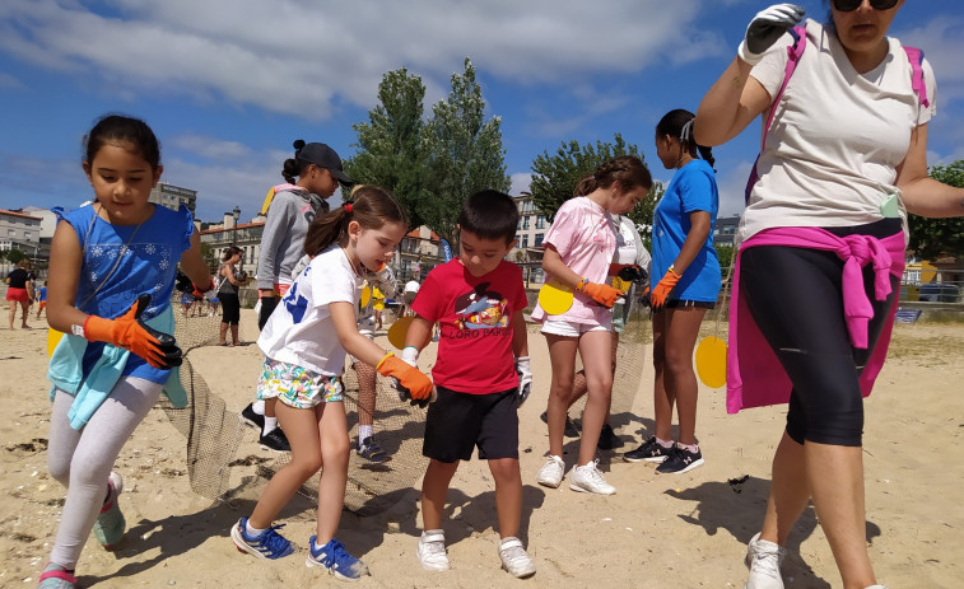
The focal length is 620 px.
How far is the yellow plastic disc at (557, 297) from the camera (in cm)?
349.2
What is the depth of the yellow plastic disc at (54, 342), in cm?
235.4
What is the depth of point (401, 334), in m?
3.113
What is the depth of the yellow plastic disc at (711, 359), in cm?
261.1
